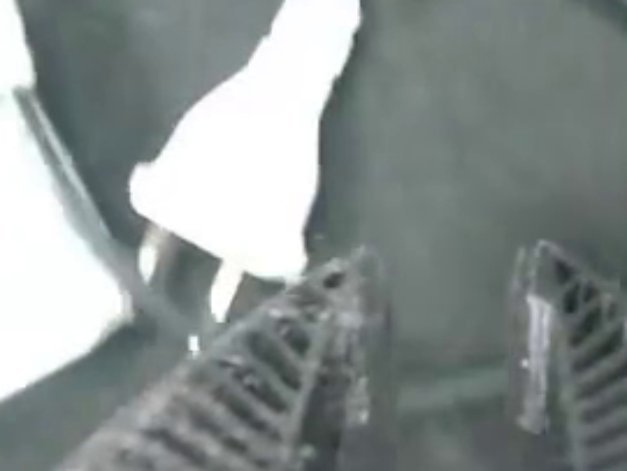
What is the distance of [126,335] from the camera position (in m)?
0.166

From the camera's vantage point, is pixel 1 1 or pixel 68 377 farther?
pixel 68 377

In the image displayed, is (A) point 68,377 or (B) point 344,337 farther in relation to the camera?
(A) point 68,377

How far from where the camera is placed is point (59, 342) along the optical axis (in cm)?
16.0

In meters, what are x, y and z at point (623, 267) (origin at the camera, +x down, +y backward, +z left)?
(0.005, -0.157, -0.047)

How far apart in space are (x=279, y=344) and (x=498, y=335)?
5.6 centimetres

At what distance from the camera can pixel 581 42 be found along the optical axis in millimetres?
150

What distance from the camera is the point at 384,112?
15.5cm

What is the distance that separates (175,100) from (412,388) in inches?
2.23

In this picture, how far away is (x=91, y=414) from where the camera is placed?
0.559 feet

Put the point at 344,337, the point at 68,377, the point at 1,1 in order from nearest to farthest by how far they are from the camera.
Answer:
the point at 344,337 → the point at 1,1 → the point at 68,377

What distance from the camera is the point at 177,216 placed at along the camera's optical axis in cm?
15.7

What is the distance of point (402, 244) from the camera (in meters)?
0.159

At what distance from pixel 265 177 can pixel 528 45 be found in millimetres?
43

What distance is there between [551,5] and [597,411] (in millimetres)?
70

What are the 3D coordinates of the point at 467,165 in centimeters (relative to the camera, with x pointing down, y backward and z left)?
(-1.0, -15.5, -2.3)

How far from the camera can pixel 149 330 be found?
6.53 inches

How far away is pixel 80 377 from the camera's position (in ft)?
0.553

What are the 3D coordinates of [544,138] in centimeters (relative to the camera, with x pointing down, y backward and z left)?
(-1.4, -15.3, -3.4)

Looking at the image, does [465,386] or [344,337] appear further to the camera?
[465,386]

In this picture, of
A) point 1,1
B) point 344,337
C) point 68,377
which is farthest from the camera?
point 68,377

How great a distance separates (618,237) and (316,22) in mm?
56
